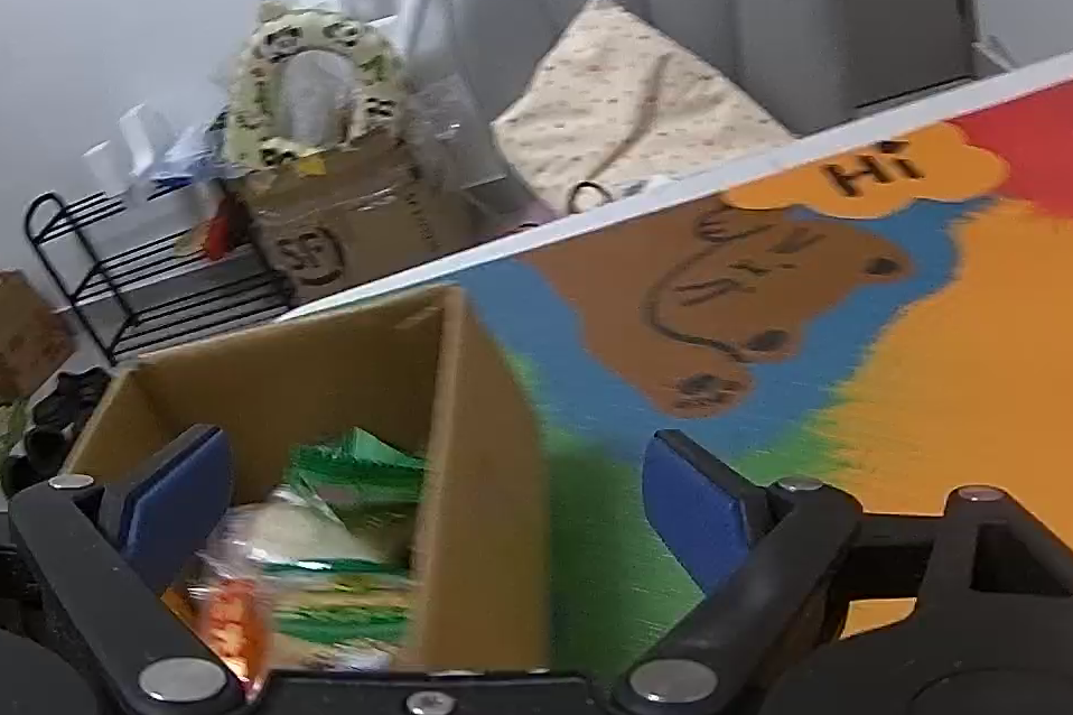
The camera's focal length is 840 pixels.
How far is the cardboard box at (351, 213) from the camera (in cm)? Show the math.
True size ≈ 41.9 cm
Opposite edges: (262, 244), (436, 185)
Size in the image = √((436 - 262)² + (244 - 185)²) = 184 px
Depth = focal length × true size / size in the image = 840 × 41.9 / 184 = 191.3 cm
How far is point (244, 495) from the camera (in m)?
0.374
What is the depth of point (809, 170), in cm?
46.1
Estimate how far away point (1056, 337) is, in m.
0.279
